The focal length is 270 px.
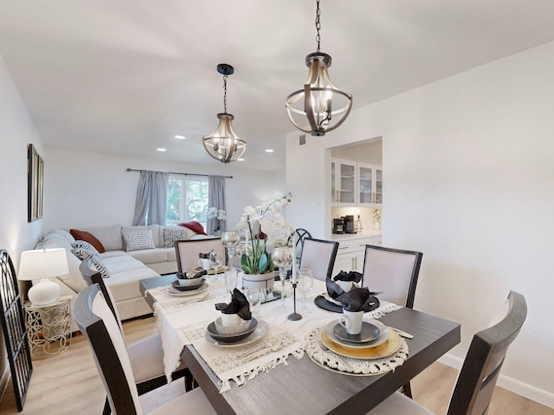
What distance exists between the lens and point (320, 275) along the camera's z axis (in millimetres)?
2277

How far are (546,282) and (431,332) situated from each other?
130cm

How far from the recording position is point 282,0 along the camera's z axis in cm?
141

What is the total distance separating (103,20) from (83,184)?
15.2 feet

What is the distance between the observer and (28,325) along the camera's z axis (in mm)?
2452

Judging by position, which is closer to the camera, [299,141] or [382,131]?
[382,131]

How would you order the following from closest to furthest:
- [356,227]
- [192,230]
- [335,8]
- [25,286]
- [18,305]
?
[335,8] → [18,305] → [25,286] → [356,227] → [192,230]

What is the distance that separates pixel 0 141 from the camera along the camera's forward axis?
206 centimetres

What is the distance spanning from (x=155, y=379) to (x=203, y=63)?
6.83 feet

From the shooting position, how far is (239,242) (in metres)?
2.08

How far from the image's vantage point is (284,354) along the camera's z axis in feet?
3.39

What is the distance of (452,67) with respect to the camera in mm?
2077

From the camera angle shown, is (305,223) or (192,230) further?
(192,230)

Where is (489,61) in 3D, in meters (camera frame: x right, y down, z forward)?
(1.59, -1.09, 1.99)

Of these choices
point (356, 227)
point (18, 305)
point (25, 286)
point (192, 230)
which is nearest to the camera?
point (18, 305)

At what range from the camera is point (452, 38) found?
1.72 m

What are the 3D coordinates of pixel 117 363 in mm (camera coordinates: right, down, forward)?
(-470, 464, 816)

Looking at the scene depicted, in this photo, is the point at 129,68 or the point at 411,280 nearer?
the point at 411,280

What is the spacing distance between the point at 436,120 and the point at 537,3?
97 cm

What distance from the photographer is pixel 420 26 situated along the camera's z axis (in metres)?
1.61

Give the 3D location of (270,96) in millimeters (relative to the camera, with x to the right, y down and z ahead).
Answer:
(-61, -1081, 2646)

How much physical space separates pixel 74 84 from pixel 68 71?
25 centimetres

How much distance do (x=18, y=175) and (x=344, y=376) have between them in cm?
333
